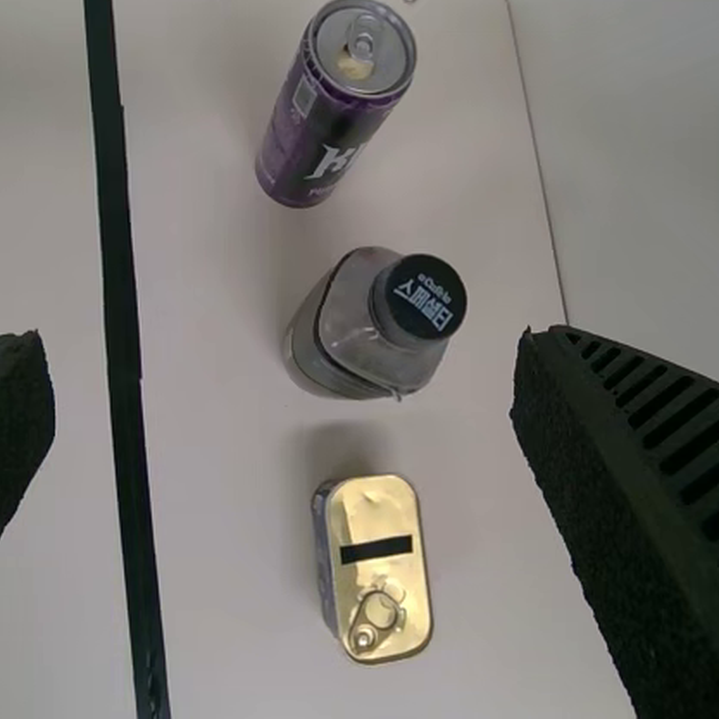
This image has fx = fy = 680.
Q: What would you say the width of the SPAM tin is (cm)?
A: 6.0
Q: Give me the longest visible dimension of the SPAM tin. Report lengths in cm.
A: 9.9
Q: Need depth of the SPAM tin from the camera. Report lengths in cm.
A: 37.9
